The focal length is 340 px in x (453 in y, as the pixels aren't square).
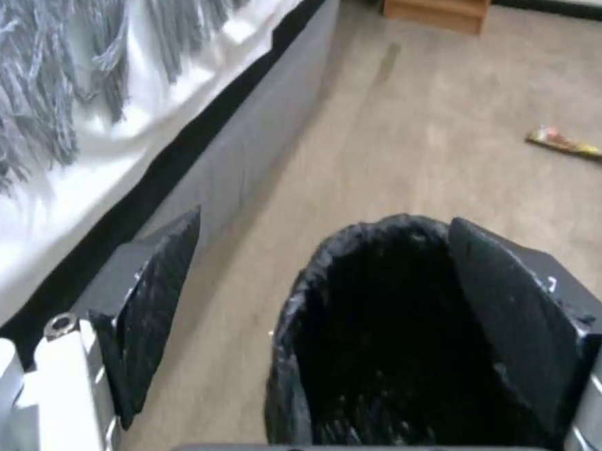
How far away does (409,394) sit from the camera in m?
0.49

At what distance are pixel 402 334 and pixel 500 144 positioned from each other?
28.27 inches

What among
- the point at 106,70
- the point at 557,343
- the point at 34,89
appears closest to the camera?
the point at 557,343

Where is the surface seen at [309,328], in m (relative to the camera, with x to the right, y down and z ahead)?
(0.008, 0.076, 0.329)

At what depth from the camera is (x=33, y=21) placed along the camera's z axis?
0.24 m

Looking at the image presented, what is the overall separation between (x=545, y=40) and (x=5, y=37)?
1714mm

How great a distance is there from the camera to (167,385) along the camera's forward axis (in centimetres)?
54.4

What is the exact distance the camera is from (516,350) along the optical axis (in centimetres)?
9.9

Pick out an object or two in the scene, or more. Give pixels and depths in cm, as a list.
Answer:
- flat wrapper [568, 145]: 91.8 cm

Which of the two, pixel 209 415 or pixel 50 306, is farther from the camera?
pixel 209 415

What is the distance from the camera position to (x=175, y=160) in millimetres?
509

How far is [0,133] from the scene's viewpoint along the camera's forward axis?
8.73 inches

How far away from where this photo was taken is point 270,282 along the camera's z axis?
0.66m

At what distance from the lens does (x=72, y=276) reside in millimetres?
379

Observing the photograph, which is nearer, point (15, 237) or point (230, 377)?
point (15, 237)

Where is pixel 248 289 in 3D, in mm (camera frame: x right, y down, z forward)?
(-102, 94, 654)

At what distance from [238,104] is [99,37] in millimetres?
376

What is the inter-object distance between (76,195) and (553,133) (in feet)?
3.74
